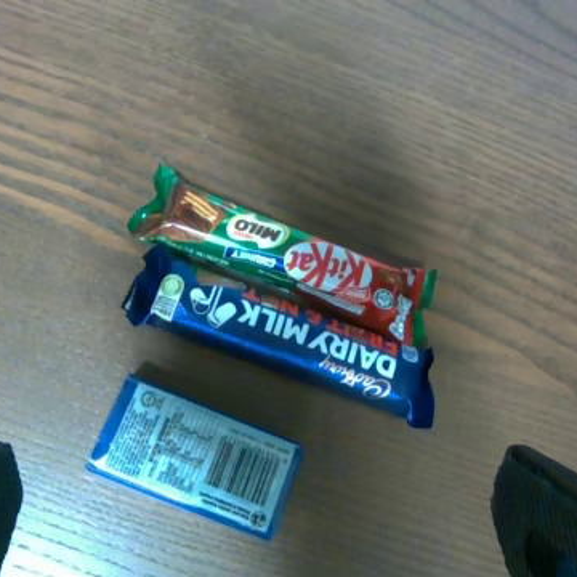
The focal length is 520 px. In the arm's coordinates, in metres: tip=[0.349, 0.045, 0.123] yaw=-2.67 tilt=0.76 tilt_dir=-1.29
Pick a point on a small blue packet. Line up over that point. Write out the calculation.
Small blue packet: at (175, 449)
Where the gripper would land: (198, 456)
Offset right in the image: about -0.009 m
Offset up in the image: about 0.002 m
Image right, in the arm's axes = (cos(yaw), sin(yaw)) = (cos(-2.67), sin(-2.67)) = (-0.891, -0.454)
Image up, in the arm's axes = (-sin(yaw), cos(yaw)) = (0.454, -0.891)
Move = offset right * image right + offset up * image up = -0.009 * (-0.891, -0.454) + 0.002 * (0.454, -0.891) = (0.009, 0.002) m
New position = tip + move = (0.349, 0.045) + (0.009, 0.002) = (0.358, 0.047) m
Length of the move = sqrt(0.009^2 + 0.002^2) = 0.009 m
Lined up before the move (within 0.02 m)? 0.009 < 0.02, so yes
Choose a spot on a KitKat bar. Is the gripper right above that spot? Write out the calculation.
KitKat bar: at (374, 294)
Where the gripper would land: (198, 456)
Offset right in the image: about 0.075 m
Offset up in the image: about 0.068 m
Image right, in the arm's axes = (cos(yaw), sin(yaw)) = (cos(-2.67), sin(-2.67)) = (-0.891, -0.454)
Image up, in the arm's axes = (-sin(yaw), cos(yaw)) = (0.454, -0.891)
Move = offset right * image right + offset up * image up = 0.075 * (-0.891, -0.454) + 0.068 * (0.454, -0.891) = (-0.036, -0.095) m
New position = tip + move = (0.349, 0.045) + (-0.036, -0.095) = (0.313, -0.050) m
Length of the move = sqrt((-0.036)^2 + (-0.095)^2) = 0.102 m
Lined up (within 0.02 m)? 0.102 >= 0.02, so no
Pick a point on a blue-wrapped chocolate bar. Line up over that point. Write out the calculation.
Blue-wrapped chocolate bar: at (189, 302)
Where the gripper would land: (198, 456)
Offset right in the image: about -0.005 m
Offset up in the image: about 0.062 m
Image right, in the arm's axes = (cos(yaw), sin(yaw)) = (cos(-2.67), sin(-2.67)) = (-0.891, -0.454)
Image up, in the arm's axes = (-sin(yaw), cos(yaw)) = (0.454, -0.891)
Move = offset right * image right + offset up * image up = -0.005 * (-0.891, -0.454) + 0.062 * (0.454, -0.891) = (0.033, -0.053) m
New position = tip + move = (0.349, 0.045) + (0.033, -0.053) = (0.382, -0.008) m
Length of the move = sqrt(0.033^2 + (-0.053)^2) = 0.062 m
Lined up before the move (within 0.02 m)? 0.062 >= 0.02, so no
